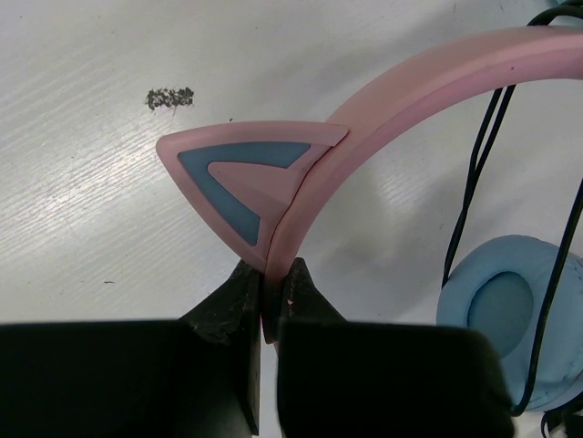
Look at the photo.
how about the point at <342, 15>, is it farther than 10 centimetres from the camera Yes
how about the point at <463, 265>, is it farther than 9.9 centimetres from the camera Yes
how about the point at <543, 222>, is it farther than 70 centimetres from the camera No
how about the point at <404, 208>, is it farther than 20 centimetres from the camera Yes
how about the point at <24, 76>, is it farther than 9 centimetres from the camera Yes
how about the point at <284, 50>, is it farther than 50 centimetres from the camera No
